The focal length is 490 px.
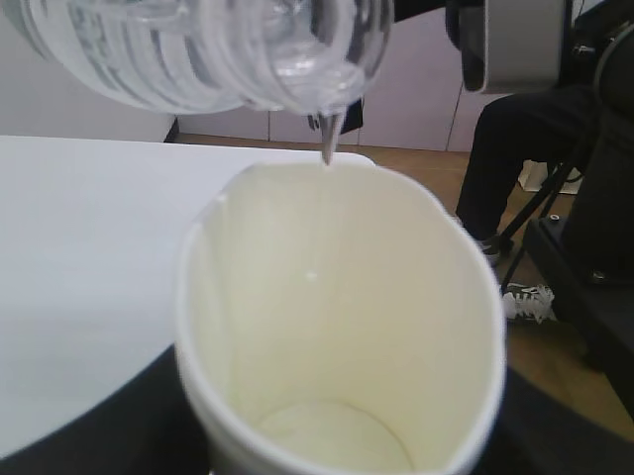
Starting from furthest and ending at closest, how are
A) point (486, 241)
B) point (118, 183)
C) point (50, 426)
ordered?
point (486, 241) > point (118, 183) > point (50, 426)

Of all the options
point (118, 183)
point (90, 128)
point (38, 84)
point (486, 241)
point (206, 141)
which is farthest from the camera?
point (206, 141)

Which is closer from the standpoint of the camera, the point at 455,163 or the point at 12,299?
the point at 12,299

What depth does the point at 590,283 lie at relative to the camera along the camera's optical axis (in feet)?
0.97

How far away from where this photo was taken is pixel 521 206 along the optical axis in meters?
1.84

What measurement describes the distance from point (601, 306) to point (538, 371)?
1.01 m

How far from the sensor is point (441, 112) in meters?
1.99

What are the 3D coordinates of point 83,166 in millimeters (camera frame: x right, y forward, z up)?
(-217, 456, 51)

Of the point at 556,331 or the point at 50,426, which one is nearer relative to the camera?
the point at 50,426

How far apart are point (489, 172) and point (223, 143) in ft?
3.48

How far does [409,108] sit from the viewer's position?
1963 mm

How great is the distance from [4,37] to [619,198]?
854 millimetres

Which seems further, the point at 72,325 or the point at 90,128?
the point at 90,128

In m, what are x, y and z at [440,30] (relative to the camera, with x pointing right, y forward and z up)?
(0.451, 1.794, 0.700)

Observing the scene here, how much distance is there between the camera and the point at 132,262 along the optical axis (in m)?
0.35

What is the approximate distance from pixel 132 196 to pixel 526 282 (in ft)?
4.16

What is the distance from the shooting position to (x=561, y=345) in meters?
1.25

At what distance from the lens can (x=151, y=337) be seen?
0.29 metres

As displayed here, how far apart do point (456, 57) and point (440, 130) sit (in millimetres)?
297

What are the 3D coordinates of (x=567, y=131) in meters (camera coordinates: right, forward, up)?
(0.553, 1.088, 0.200)

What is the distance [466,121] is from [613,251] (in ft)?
6.02

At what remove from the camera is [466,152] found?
2096 millimetres

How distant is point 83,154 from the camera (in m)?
0.47
